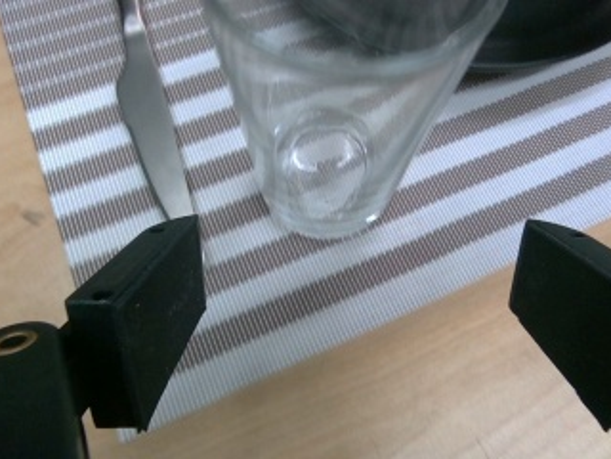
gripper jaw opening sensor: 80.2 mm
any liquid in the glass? no, it's empty
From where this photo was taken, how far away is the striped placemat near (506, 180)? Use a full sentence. The striped placemat near (506, 180) has a depth from the camera of 18.0 cm.
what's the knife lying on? the striped placemat
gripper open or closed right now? open
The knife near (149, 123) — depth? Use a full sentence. The camera's distance to the knife near (149, 123) comes out to 18.8 cm.
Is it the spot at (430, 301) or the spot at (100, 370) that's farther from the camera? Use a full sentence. In terms of distance to the camera, between the spot at (430, 301) and the spot at (100, 370) the larger belongs to the spot at (430, 301).
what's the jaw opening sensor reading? 80.2 mm
